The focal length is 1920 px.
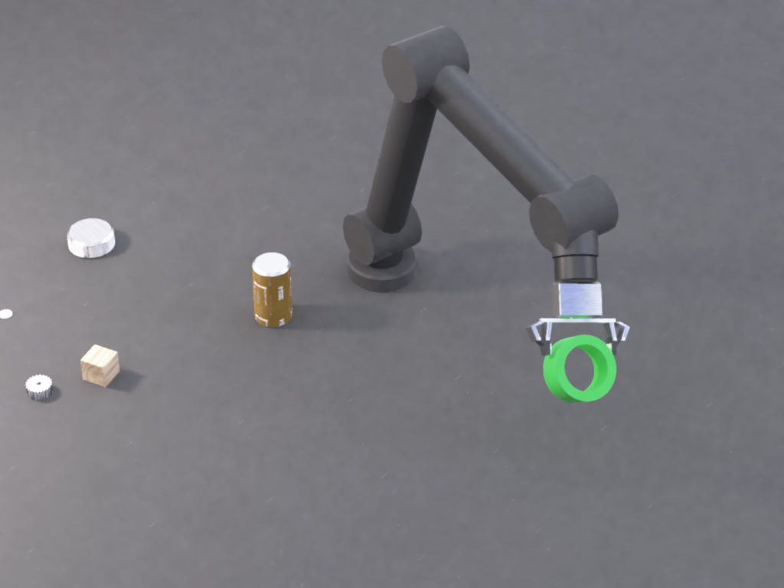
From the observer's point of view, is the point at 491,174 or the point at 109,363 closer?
the point at 109,363

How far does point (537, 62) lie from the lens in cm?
407.9

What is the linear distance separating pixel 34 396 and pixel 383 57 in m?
0.82

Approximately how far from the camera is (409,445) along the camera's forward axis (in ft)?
10.35

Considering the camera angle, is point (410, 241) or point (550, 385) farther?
point (410, 241)

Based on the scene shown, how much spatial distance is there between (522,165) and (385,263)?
474 mm

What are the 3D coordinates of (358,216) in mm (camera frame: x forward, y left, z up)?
(3406, 59, 138)

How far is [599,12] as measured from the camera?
4242 mm

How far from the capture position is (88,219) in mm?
3573

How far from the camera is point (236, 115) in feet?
12.84

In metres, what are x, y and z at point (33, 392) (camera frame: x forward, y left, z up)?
(3.227, 0.602, -0.165)

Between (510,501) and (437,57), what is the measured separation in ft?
2.36

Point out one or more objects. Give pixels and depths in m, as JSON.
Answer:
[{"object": "can", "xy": [272, 289], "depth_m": 3.330}]

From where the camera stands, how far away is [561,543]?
2.99 m

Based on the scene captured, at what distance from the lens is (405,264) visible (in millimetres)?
3475

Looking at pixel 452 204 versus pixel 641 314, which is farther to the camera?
pixel 452 204

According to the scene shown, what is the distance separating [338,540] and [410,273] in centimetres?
65.2

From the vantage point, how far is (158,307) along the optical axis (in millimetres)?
3429
